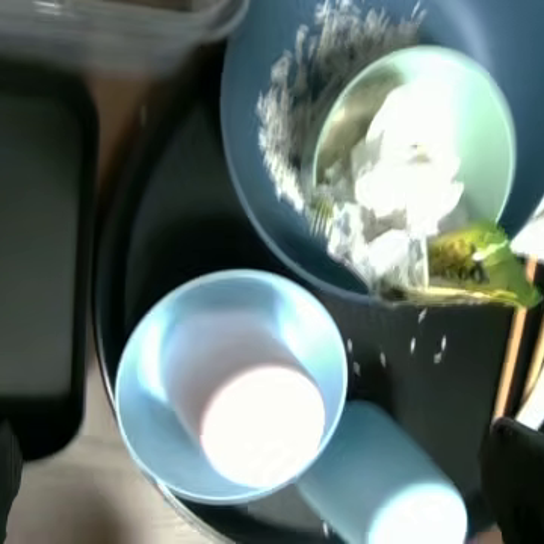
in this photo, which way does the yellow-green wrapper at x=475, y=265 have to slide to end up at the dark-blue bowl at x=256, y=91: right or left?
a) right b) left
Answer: b
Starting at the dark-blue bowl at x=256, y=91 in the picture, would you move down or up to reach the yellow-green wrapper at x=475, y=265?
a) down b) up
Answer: a
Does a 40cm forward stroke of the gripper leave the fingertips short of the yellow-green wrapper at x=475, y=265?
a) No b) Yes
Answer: a
